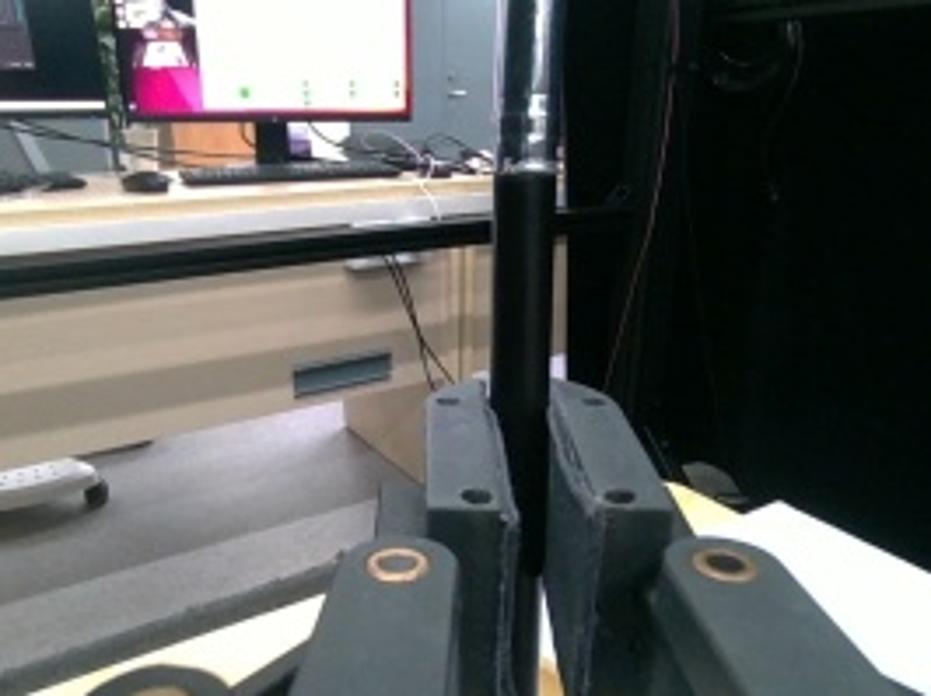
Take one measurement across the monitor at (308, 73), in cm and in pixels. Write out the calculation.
Actual size ~ 61.1 cm
Opposite edges: (120, 73), (411, 73)
Size in the image = 411 - 120 = 291 px
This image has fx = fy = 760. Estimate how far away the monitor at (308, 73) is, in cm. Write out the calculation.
Distance from the camera = focal length * actual size / size in the image = 760 * 61.1 / 291 = 159.6 cm
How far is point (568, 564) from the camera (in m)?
0.085
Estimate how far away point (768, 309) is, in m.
1.404
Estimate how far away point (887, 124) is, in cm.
114.0
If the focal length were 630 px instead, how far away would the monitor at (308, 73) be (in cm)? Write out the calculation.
Distance from the camera = focal length * actual size / size in the image = 630 * 61.1 / 291 = 132.3 cm
